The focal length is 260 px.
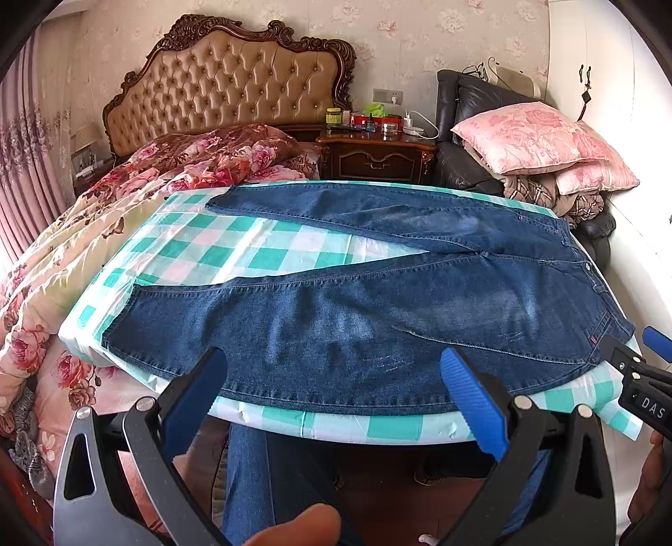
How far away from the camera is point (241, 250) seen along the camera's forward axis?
18.61 inches

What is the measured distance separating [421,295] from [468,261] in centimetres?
12.6

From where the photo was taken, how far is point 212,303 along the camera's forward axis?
1.182ft

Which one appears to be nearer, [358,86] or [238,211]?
[238,211]

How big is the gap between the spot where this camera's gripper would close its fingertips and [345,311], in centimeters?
21.4

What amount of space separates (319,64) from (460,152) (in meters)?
0.949

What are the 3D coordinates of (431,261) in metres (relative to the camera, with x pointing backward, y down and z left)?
(-0.412, -0.024, -0.161)

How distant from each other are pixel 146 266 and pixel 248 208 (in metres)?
0.277

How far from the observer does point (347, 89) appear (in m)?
1.259

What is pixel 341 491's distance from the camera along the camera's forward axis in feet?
2.033

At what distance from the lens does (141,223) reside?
64.4 cm

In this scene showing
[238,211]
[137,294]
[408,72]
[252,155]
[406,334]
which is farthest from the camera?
[408,72]

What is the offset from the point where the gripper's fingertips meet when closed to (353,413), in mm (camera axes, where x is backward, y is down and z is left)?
(-115, 110, -19)

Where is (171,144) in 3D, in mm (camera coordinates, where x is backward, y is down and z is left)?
(-1274, -858, 1067)

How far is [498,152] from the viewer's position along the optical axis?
0.709 meters

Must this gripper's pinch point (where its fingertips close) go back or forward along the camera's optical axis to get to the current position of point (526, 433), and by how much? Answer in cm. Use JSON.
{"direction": "back", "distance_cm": 8.2}

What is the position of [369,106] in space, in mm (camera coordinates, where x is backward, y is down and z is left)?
(-1290, -1007, -204)

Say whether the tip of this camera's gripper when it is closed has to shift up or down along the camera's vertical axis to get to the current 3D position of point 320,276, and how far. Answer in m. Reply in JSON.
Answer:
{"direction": "up", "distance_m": 0.034}

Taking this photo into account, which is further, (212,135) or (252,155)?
(212,135)

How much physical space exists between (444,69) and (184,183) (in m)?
1.492

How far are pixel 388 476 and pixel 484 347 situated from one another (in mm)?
673

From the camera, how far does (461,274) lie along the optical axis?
38.6 cm

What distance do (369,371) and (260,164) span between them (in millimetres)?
1056

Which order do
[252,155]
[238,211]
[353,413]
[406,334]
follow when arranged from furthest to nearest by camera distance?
1. [252,155]
2. [238,211]
3. [406,334]
4. [353,413]

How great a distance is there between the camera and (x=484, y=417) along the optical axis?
6.8 centimetres

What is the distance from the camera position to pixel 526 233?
46.2 cm

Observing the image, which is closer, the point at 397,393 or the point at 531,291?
the point at 397,393
